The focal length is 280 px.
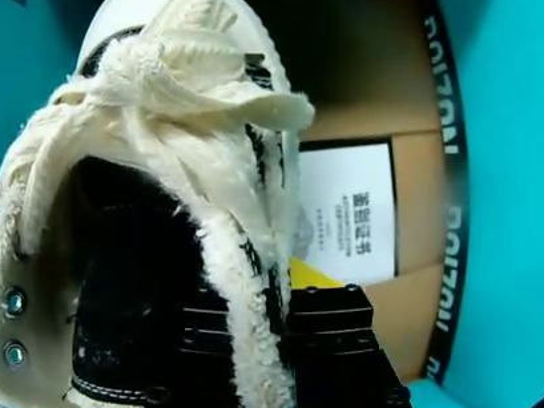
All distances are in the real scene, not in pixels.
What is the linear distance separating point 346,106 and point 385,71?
45 mm

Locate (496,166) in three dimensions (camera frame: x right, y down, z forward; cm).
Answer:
(14.8, -1.8, 14.2)

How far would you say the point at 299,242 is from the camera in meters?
0.203

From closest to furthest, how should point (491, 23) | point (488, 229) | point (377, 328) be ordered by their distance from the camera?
point (491, 23)
point (488, 229)
point (377, 328)

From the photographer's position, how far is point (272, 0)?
17.3 centimetres

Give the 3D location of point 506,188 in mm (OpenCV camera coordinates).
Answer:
(151, -3, 136)

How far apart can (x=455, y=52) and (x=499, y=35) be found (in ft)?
0.149

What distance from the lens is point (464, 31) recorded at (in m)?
0.137

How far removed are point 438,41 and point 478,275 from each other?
18.6 cm

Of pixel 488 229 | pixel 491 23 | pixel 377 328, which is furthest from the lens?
pixel 377 328

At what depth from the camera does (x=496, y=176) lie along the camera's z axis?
14.3 cm

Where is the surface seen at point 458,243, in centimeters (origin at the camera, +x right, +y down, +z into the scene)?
(14.5, 3.7, 18.6)

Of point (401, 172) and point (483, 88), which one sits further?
point (401, 172)

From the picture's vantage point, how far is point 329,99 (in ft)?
0.618

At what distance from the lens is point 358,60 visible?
0.184 metres

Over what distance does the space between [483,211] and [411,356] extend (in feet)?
0.510

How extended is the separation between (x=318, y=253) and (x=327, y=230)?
18 mm

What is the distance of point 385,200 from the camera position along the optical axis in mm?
200

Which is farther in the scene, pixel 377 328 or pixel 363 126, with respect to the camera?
pixel 377 328

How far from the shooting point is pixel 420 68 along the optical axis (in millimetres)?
185

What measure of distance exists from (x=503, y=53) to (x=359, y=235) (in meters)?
0.166

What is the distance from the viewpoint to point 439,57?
0.563 ft
